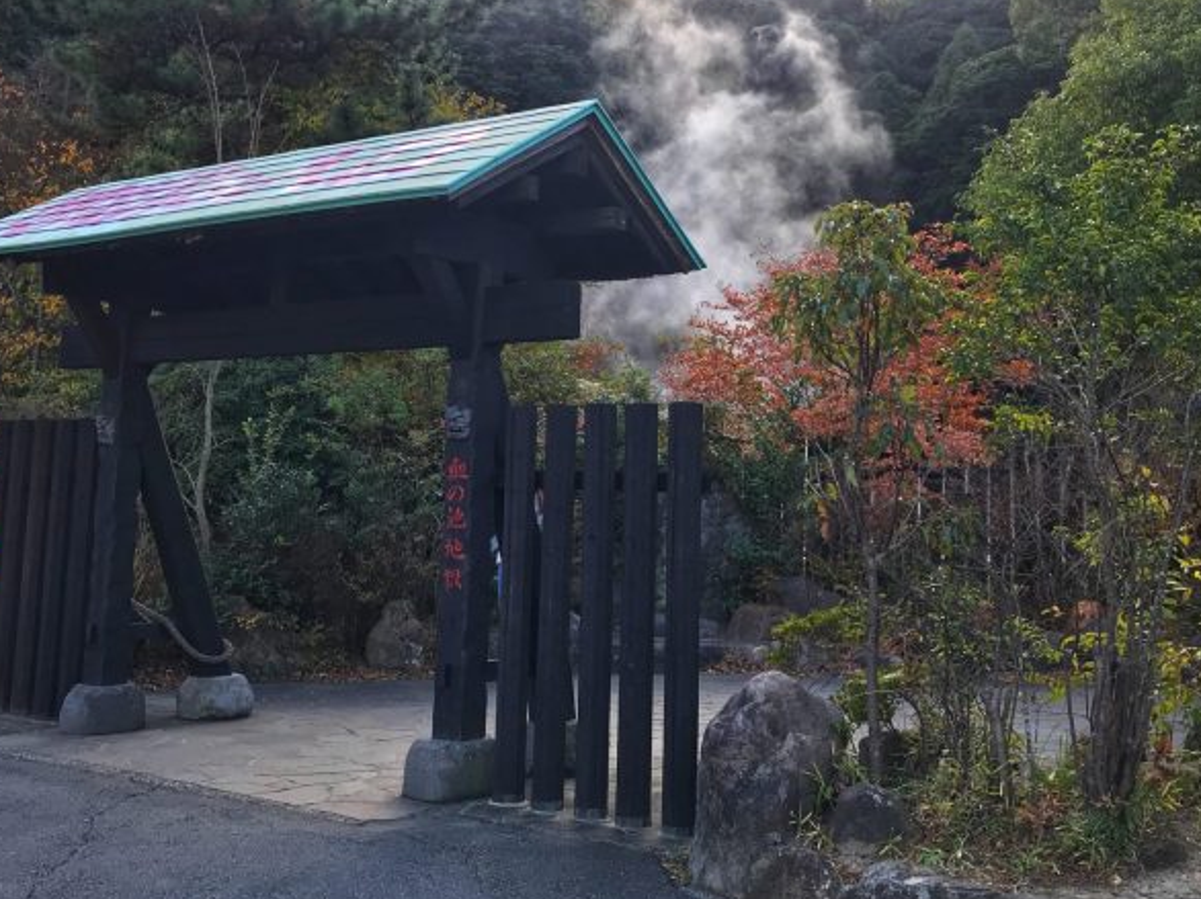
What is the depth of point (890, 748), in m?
4.895
